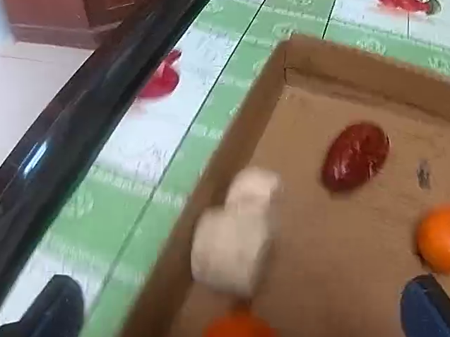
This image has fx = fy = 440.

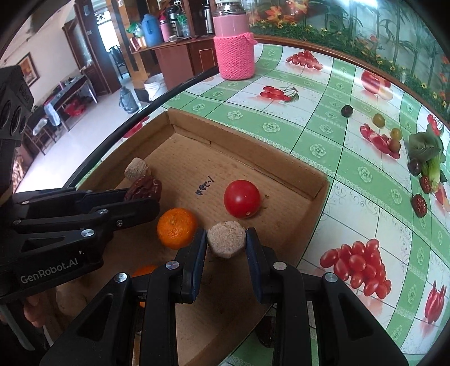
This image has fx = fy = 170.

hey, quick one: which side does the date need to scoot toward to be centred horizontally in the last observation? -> right
